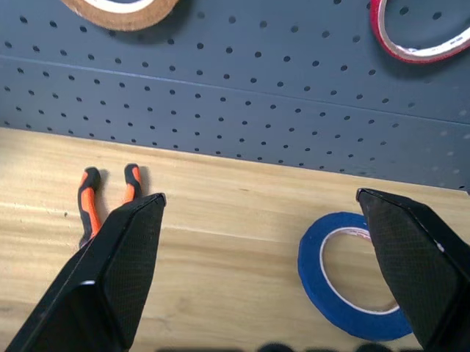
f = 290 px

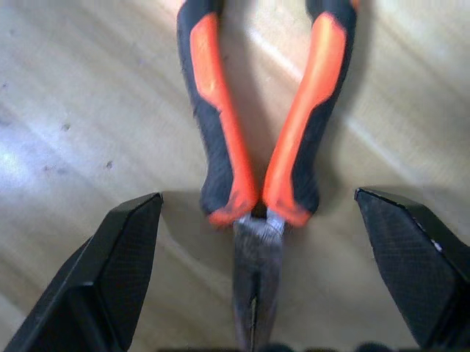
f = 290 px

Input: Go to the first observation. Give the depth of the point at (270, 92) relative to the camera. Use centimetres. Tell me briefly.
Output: Depth: 27.0 centimetres.
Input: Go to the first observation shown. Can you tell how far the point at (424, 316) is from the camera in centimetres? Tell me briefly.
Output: About 6.9 centimetres.
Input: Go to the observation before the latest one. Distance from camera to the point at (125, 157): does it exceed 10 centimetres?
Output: Yes.
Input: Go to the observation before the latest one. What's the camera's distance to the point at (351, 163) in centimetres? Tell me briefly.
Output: Estimated at 33.0 centimetres.
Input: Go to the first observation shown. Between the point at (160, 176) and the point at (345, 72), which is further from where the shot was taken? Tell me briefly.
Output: Looks like the point at (160, 176).
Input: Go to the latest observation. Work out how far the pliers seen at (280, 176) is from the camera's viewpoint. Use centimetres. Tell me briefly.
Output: About 8.9 centimetres.
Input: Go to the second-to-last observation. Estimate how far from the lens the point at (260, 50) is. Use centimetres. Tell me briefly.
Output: Maybe 23.8 centimetres.
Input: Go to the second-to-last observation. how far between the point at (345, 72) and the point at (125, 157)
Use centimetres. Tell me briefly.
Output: I'd say 23.2 centimetres.
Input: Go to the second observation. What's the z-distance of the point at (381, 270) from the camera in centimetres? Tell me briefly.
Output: 8.8 centimetres.
